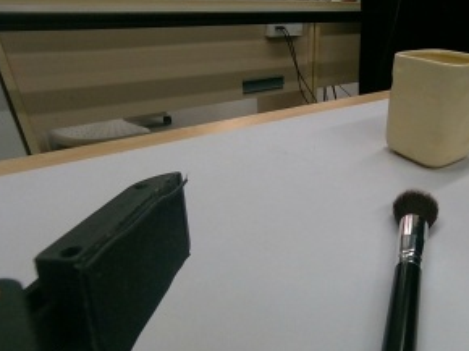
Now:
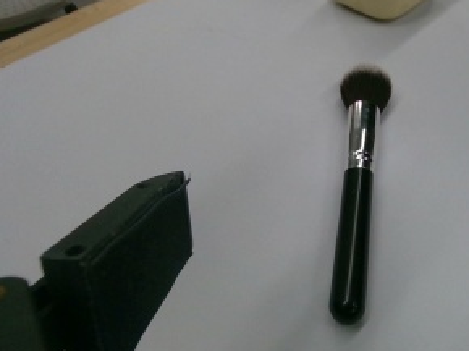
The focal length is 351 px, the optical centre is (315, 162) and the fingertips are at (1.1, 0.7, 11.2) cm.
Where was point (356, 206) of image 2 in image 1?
[407, 292]
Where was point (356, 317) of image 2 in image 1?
out of view
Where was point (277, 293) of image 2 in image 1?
out of view
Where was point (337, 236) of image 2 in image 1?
[386, 317]
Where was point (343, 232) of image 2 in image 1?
[394, 311]
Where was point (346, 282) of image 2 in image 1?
out of view
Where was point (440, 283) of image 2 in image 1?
out of view
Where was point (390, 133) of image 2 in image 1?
[436, 248]
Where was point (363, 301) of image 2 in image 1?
out of view
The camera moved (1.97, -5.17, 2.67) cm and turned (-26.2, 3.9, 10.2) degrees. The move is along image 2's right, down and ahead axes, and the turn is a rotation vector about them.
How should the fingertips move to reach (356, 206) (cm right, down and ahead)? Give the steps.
Same point in image 1: (407, 292)
Lens distortion: small
With the camera's turn undone = (407, 292) rotated by (26.2, -3.9, -10.2) degrees = (384, 111)
Disparity in y = 111 − 206 = -95 px
Pixels from centre = 111 − 162 = -51 px
Depth = (focal length × move down − pixels from centre × move ahead) ÷ disparity = (351 × (-5.17) − (-51) × 2.67) ÷ (-95) = (-1814.67 − (-136.17)) ÷ (-95) = -1678.5 ÷ (-95) = 17.7 cm
Right of the camera = (x − centre x) × depth ÷ focal length = (356 − 315) × 17.7 ÷ 351 = 2.1 cm
Down from the camera = (y − centre y) × depth ÷ focal length = (206 − 162) × 17.7 ÷ 351 = 2.2 cm
From the fingertips = (right, down, depth) − fingertips = (2.1, 2.2, 17.7) − (1.1, 0.7, 11.2) = (1.0, 1.5, 6.5) cm
Would the fingertips close on that exact spot? no
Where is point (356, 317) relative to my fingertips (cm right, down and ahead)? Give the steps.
Same point in image 1: out of view, so can't triangulate
Depth by eye ≈ 15.2 cm
Right of the camera = (x − centre x) × depth ÷ focal length = (356 − 315) × 15.2 ÷ 351 = 1.8 cm
Down from the camera = (y − centre y) × depth ÷ focal length = (317 − 162) × 15.2 ÷ 351 = 6.7 cm
From the fingertips = (right, down, depth) − fingertips = (1.8, 6.7, 15.2) − (1.1, 0.7, 11.2) = (0.7, 6.0, 4.0) cm
Would the fingertips close on that exact spot? no
